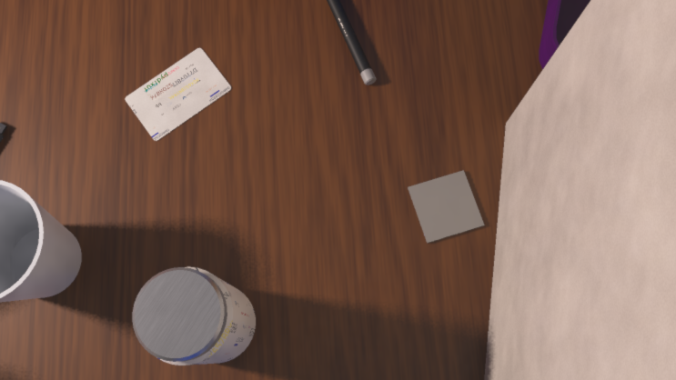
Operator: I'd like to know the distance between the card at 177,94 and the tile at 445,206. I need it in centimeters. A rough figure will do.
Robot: 27 centimeters
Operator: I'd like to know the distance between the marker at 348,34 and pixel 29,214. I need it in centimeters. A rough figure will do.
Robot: 32 centimeters
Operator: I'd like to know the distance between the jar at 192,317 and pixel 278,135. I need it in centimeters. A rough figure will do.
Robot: 22 centimeters
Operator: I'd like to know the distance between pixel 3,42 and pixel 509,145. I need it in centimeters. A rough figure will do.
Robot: 48 centimeters
